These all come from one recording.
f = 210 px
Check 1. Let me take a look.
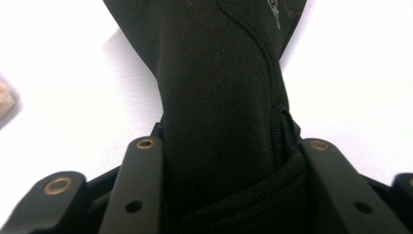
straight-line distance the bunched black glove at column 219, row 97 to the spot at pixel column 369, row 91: 10.9cm
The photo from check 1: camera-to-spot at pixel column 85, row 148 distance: 11.2cm
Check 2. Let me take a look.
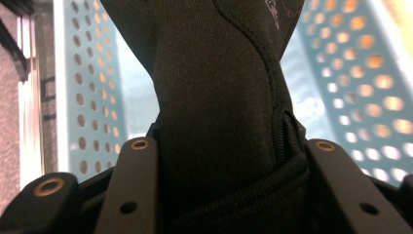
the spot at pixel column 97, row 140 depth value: 15.3cm
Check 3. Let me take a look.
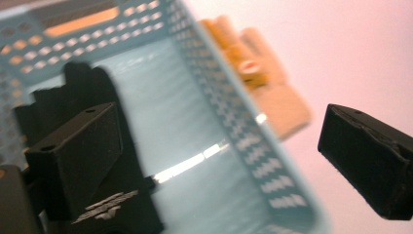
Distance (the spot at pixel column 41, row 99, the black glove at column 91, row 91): 4.9cm
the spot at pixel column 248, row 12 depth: 33.2cm
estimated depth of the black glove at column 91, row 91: 22.3cm
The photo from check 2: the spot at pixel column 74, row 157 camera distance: 12.8cm
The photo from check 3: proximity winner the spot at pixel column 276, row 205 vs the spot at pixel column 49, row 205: the spot at pixel column 49, row 205
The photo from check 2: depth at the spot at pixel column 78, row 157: 13.1cm
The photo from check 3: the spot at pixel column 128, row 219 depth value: 17.6cm
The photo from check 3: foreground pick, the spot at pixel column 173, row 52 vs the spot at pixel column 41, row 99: the spot at pixel column 41, row 99
